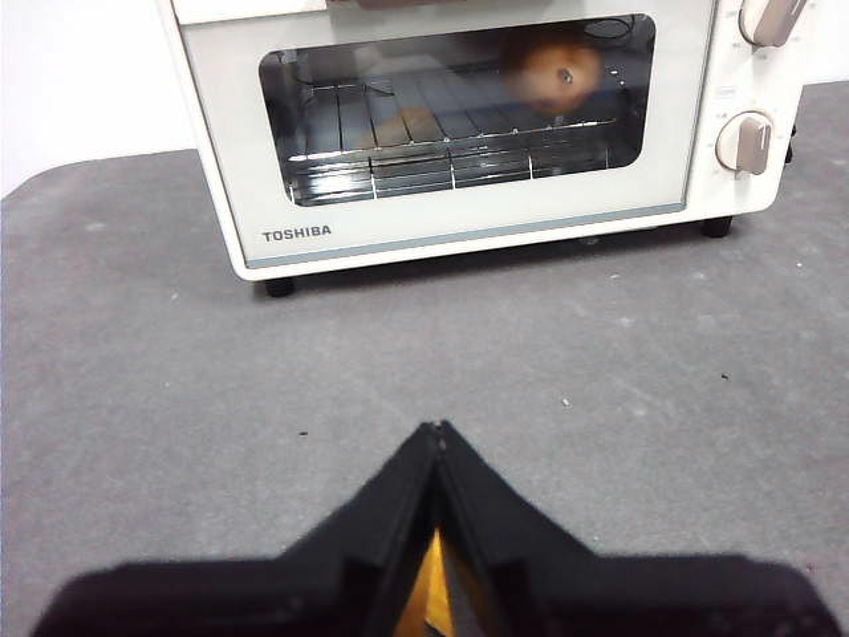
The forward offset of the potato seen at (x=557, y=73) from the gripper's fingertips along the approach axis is 27.0 centimetres.
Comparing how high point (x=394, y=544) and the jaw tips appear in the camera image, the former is lower.
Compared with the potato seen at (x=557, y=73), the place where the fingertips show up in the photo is lower.
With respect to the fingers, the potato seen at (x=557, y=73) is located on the right.
